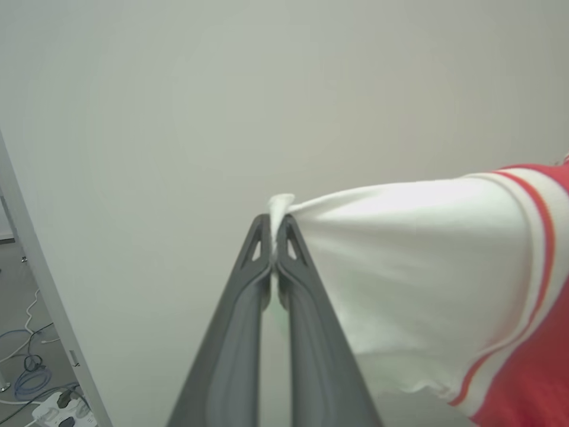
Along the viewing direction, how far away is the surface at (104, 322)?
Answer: About 42.4 cm from the camera.
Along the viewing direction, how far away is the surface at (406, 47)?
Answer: About 33.6 cm from the camera.
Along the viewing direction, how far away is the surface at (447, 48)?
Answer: About 34.2 cm from the camera.
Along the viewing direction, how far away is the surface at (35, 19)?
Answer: About 27.7 cm from the camera.
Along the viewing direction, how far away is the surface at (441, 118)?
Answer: About 36.9 cm from the camera.
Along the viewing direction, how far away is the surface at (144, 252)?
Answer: About 39.0 cm from the camera.
